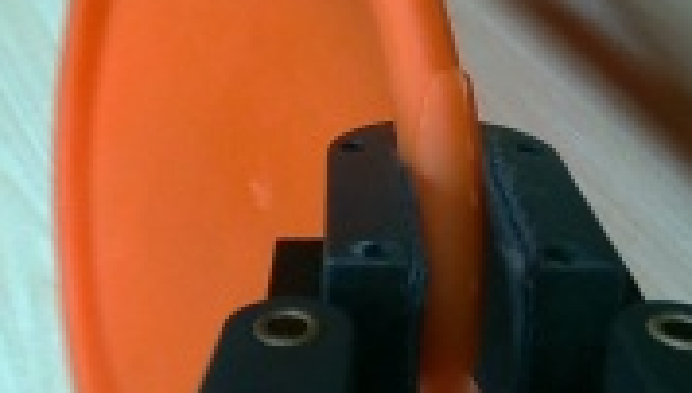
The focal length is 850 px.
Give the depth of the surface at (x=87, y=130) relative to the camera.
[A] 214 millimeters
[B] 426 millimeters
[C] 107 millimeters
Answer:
A
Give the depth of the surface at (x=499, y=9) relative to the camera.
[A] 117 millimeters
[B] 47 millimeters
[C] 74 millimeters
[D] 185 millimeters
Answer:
D
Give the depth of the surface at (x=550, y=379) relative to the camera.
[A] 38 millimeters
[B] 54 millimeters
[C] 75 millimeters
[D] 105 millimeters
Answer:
C
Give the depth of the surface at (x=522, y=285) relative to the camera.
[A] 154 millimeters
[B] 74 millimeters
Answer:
B
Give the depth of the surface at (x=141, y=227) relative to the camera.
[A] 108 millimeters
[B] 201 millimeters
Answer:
B
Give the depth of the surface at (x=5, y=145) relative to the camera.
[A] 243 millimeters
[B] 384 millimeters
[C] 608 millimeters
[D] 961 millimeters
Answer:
A
